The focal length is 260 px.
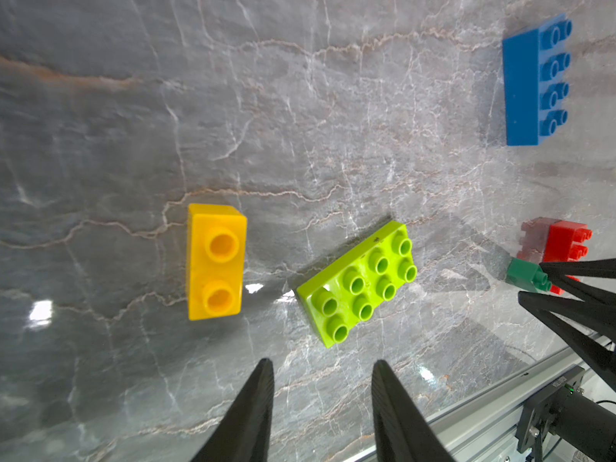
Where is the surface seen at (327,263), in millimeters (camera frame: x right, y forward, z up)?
(10, 125, -15)

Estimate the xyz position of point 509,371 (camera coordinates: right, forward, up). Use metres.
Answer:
(0.223, 0.277, -0.146)

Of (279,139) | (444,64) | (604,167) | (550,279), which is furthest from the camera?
(604,167)

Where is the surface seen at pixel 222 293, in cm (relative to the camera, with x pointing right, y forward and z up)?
(-2.7, 8.2, -1.8)

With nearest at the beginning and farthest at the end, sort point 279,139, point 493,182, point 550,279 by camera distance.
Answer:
1. point 279,139
2. point 493,182
3. point 550,279

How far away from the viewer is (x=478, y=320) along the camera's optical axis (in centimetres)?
21.5

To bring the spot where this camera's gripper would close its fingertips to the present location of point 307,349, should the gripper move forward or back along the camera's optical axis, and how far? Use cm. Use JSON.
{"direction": "forward", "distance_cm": 3.5}

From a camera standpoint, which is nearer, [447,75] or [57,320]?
[57,320]

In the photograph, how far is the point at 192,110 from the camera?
0.279 ft

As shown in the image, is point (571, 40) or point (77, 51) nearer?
point (77, 51)

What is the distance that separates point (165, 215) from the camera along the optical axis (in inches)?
3.47

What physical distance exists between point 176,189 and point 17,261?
0.143 ft

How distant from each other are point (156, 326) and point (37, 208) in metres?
0.048

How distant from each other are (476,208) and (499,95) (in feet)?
0.228

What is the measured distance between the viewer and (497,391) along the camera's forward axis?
273 millimetres

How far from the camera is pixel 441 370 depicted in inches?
7.99

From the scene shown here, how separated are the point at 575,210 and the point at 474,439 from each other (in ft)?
0.841

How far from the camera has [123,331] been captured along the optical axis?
0.090m

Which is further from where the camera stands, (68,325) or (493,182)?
(493,182)

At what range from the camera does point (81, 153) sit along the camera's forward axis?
7.5 cm

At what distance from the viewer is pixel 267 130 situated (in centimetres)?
9.8

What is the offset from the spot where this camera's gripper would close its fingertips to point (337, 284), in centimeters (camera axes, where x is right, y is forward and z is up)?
(1.0, 2.3, 2.7)

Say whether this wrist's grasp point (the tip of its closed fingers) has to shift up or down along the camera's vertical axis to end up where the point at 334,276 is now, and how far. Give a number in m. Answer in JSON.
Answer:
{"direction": "up", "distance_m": 0.031}

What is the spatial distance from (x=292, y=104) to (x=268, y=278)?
6.7 centimetres

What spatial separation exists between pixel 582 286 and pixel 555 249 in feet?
0.177

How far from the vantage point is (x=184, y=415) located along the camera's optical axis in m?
0.107

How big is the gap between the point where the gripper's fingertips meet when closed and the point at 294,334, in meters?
0.032
